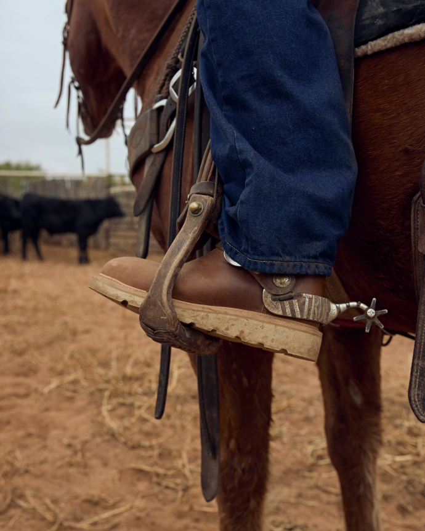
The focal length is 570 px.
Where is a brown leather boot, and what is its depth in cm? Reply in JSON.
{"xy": [225, 302], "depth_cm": 73.5}
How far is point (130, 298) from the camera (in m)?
0.774
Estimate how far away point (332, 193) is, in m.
0.689
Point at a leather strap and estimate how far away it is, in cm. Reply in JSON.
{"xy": [177, 197], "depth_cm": 85.6}
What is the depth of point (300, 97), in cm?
69.5
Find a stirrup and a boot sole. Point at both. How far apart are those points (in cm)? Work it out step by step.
Stirrup: pixel (172, 264), depth ≈ 73.1 cm
Boot sole: pixel (225, 322), depth ≈ 72.2 cm
Difference in the image plane ≈ 10.0 cm
Depth difference = 73.1 - 72.2 = 0.9 cm
Total distance = sqrt(difference in the image plane^2 + depth difference^2) = sqrt(10.0^2 + 0.9^2) = 10.0 cm
